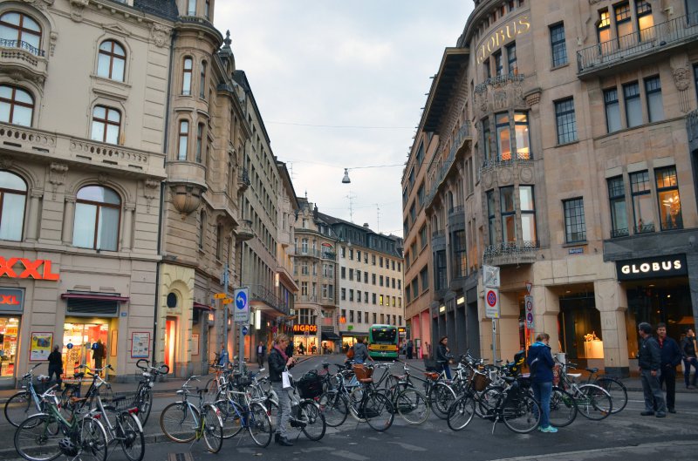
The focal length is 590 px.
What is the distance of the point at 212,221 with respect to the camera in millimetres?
33938

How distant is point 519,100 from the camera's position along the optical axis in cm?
2788

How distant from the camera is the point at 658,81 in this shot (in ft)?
79.9

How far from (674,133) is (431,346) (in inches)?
1208

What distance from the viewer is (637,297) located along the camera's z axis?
26094 millimetres

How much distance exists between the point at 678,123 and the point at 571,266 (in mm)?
7062

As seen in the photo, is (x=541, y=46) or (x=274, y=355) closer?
(x=274, y=355)

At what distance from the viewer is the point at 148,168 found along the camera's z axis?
27.5m

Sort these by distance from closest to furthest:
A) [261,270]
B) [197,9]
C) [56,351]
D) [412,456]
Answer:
[412,456]
[56,351]
[197,9]
[261,270]

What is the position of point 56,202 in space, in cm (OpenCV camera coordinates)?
(-1238, -118, 2502)

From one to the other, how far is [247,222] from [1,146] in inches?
803

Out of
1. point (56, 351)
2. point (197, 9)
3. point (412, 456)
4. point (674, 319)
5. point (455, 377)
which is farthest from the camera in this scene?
point (197, 9)

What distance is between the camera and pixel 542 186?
87.9ft

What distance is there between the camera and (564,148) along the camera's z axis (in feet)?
86.6

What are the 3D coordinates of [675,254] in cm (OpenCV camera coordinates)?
(1270, 92, 2298)

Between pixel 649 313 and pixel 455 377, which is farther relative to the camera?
pixel 649 313

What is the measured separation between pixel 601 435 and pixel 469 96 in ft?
83.5

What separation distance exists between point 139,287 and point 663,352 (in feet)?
70.4

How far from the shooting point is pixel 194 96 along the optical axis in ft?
97.5

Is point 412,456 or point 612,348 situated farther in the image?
point 612,348

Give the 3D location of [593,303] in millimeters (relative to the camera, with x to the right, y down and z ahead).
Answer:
(12078, 3617, 29188)

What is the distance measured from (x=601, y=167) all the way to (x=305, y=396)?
756 inches

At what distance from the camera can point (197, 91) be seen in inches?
1180
